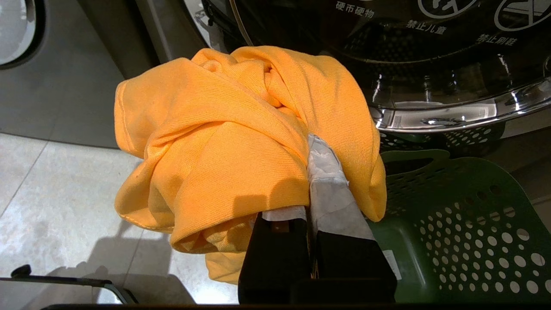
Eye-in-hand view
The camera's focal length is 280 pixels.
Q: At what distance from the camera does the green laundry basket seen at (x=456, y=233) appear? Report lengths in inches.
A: 22.8 in.
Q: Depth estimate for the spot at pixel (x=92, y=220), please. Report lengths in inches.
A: 26.2 in.
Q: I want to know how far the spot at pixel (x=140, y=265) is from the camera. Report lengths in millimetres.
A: 626 mm.
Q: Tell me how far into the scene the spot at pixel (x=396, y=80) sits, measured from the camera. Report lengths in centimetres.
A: 35.7 cm.
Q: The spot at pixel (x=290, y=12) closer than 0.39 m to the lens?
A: Yep.
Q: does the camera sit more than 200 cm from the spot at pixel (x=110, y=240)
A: Nope.
